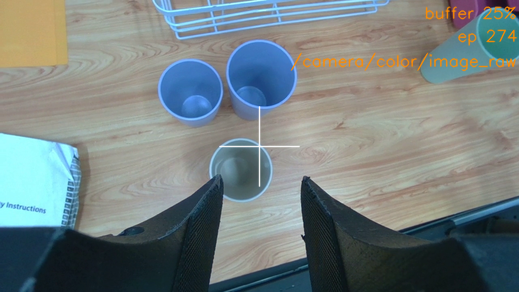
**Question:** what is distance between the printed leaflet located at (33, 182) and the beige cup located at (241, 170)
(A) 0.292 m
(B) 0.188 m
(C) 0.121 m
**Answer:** (A) 0.292 m

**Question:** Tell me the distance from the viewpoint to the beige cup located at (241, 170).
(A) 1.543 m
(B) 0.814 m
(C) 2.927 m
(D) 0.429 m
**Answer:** (D) 0.429 m

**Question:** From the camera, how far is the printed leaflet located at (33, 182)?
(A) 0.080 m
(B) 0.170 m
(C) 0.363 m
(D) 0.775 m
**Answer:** (C) 0.363 m

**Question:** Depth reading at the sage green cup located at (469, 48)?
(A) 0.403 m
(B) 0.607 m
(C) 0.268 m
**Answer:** (A) 0.403 m

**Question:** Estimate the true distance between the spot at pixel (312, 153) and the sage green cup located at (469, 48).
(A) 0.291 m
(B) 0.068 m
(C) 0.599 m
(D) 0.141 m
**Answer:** (A) 0.291 m

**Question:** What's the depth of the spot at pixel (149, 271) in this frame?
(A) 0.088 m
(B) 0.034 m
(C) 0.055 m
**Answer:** (C) 0.055 m

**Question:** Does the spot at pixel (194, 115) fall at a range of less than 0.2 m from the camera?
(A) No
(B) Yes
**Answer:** (A) No

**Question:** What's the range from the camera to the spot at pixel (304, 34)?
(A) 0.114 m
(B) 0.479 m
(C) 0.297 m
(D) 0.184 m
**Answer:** (B) 0.479 m

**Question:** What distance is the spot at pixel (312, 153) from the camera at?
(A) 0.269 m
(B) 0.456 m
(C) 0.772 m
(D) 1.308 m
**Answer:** (B) 0.456 m

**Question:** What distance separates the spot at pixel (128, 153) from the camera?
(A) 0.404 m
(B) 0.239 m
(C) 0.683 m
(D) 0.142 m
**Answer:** (A) 0.404 m

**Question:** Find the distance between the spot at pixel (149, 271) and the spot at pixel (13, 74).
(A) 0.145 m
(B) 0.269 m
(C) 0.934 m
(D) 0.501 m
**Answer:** (D) 0.501 m

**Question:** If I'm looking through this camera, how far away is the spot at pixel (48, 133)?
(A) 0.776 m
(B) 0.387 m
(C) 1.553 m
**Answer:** (B) 0.387 m

